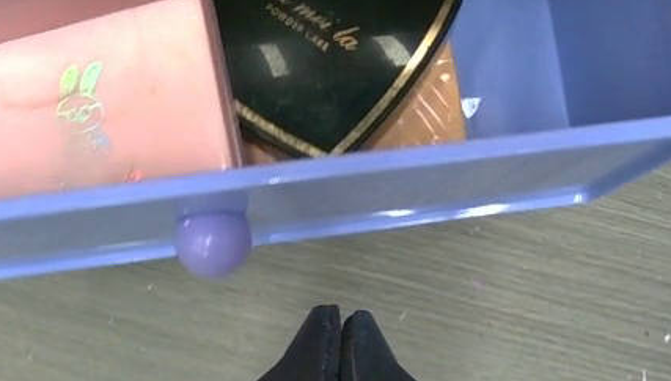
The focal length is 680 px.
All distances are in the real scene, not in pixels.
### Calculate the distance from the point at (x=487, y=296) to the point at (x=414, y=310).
32 millimeters.

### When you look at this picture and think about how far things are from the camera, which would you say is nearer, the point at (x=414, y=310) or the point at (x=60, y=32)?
The point at (x=60, y=32).

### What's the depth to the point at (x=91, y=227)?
151 millimeters.

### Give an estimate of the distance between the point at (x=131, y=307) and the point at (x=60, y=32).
139 millimeters.

